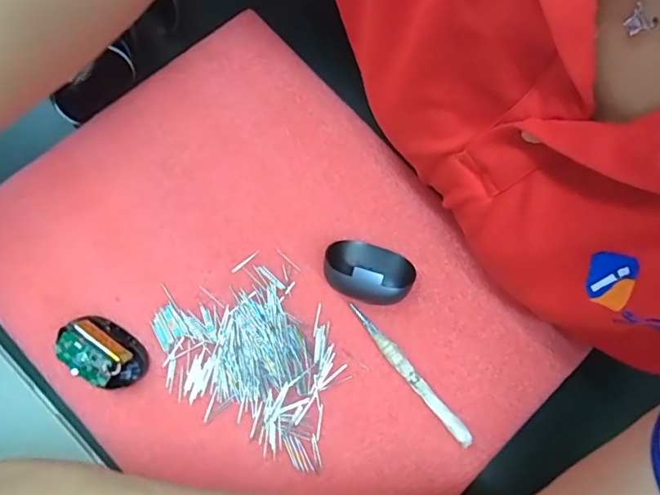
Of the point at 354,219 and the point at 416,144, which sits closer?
the point at 416,144

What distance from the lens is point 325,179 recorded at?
0.360m

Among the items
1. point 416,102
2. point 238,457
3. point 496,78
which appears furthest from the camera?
point 238,457

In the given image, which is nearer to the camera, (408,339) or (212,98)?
(408,339)

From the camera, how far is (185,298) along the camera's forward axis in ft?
1.113

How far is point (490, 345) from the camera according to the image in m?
0.333

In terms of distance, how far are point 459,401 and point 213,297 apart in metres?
0.171

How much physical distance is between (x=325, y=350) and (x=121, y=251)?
148 millimetres

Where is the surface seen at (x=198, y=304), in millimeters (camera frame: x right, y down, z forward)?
(-84, 36, 339)

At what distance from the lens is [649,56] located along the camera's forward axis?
7.57 inches

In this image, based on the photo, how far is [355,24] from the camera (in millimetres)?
268

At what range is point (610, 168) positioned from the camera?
0.190 meters

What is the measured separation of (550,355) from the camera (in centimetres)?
33.2

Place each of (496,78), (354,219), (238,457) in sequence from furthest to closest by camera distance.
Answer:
1. (354,219)
2. (238,457)
3. (496,78)

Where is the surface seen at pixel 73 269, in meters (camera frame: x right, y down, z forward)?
(-0.163, 0.014, 0.343)

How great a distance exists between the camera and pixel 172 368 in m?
0.328

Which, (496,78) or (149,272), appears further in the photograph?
(149,272)

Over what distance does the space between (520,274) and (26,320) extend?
0.296 m

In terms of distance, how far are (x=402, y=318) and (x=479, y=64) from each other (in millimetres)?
171

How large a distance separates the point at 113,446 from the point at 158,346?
0.063 m

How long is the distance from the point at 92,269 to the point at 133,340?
55 mm

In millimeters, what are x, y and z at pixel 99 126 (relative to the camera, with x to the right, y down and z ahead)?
(-158, -83, 368)

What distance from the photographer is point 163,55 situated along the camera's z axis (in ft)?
1.347
